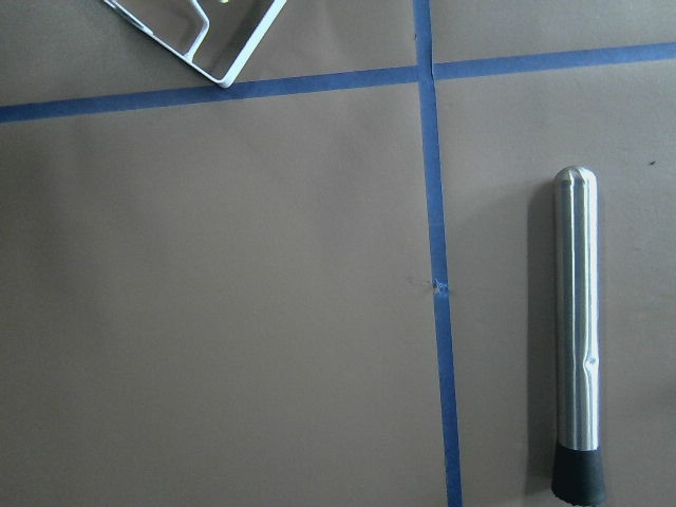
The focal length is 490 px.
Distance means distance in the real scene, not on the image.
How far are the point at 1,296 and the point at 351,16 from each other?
0.285 meters

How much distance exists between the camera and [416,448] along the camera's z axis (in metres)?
0.327

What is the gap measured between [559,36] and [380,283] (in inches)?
7.34

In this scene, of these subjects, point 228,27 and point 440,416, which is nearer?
point 228,27

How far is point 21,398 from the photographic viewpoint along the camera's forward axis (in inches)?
12.83

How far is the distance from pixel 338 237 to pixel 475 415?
149 mm

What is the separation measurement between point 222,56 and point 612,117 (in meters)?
0.243

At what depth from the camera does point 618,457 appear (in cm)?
32.7

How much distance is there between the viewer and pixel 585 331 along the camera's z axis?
30.0 centimetres

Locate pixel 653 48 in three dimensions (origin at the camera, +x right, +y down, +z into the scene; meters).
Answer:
(0.192, -0.127, 0.298)

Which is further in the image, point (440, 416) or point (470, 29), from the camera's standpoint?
point (440, 416)

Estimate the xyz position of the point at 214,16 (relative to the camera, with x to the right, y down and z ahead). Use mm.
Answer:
(-75, -146, 298)

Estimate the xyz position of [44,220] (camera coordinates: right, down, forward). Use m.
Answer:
(-0.187, -0.023, 0.313)

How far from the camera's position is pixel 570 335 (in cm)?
30.2

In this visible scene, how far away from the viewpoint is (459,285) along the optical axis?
315 millimetres

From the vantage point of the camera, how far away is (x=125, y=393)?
32.5 cm

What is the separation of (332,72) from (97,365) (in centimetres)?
24.2

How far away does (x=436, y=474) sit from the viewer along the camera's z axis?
0.329 metres

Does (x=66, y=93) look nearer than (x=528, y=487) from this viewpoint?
Yes

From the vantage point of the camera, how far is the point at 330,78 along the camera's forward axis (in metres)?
0.302

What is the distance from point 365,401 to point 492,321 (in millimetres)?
98
